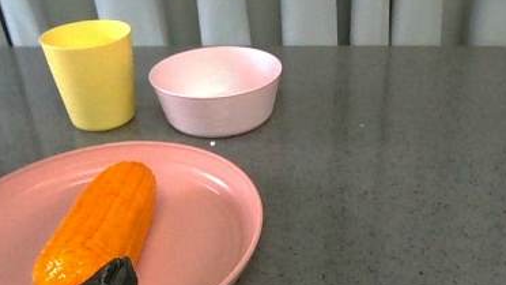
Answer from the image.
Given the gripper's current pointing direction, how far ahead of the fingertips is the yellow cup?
Roughly 35.0cm.
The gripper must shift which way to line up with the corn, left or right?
Left.
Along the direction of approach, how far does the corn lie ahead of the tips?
Roughly 16.4cm.
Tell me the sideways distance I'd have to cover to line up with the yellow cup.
Left: 17.8cm.
